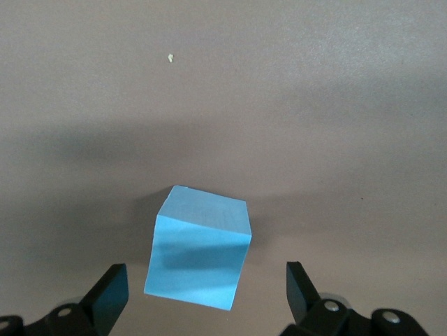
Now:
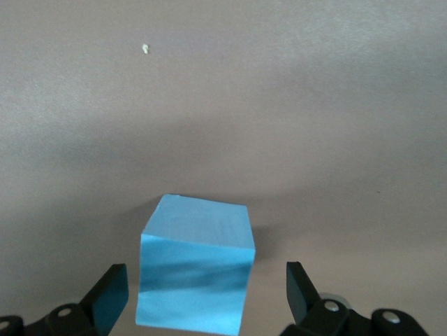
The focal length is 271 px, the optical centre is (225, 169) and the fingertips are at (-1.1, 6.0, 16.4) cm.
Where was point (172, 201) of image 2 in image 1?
[181, 191]
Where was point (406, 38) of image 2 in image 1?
[394, 67]
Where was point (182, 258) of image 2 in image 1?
[190, 238]
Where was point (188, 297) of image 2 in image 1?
[191, 273]
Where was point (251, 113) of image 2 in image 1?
[257, 120]
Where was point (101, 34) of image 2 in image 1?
[134, 42]
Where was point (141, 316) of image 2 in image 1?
[149, 286]
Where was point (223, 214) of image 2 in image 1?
[225, 206]
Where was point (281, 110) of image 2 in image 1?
[282, 120]
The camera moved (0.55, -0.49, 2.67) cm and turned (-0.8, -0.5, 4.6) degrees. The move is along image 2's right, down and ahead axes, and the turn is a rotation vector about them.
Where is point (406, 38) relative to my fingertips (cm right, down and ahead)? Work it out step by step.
Match in image 1: (394, 67)
Lens distortion: small
With the camera's turn undone = (394, 67) rotated by (0.8, 0.5, -4.6) degrees = (389, 49)
Shift in x = 389 − 406 = -17 px
Pixels from centre = 389 − 225 = 164 px
Depth = (focal length × move right − pixels from centre × move ahead) ÷ shift = (271 × 0.55 − 164 × 2.67) ÷ (-17) = (149.05 − 437.88) ÷ (-17) = -288.83 ÷ (-17) = 17.0 cm
Right of the camera ≈ 11.5 cm
Down from the camera ≈ -8.3 cm
Offset = (right, down, depth) − fingertips = (11.5, -8.3, 17.0) − (-1.1, 6.0, 16.4) = (12.6, -14.3, 0.6) cm
Would closing now pinch that exact spot? no
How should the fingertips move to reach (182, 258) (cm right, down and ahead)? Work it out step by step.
Match in image 1: (190, 238)
Lens distortion: small
With the camera's turn undone = (190, 238) rotated by (0.8, 0.5, -4.6) degrees = (198, 236)
Shift in y = 236 − 258 = -22 px
Pixels from centre = 236 − 169 = 67 px
Depth = (focal length × move down − pixels from centre × move ahead) ÷ shift = (271 × (-0.49) − 67 × 2.67) ÷ (-22) = (-132.79 − 178.89) ÷ (-22) = -311.68 ÷ (-22) = 14.2 cm
Right of the camera = (x − centre x) × depth ÷ focal length = (182 − 225) × 14.2 ÷ 271 = -2.3 cm
Down from the camera = (y − centre y) × depth ÷ focal length = (258 − 169) × 14.2 ÷ 271 = 4.7 cm
Offset = (right, down, depth) − fingertips = (-2.3, 4.7, 14.2) − (-1.1, 6.0, 16.4) = (-1.2, -1.3, -2.2) cm
Would closing now pinch that exact spot? maybe
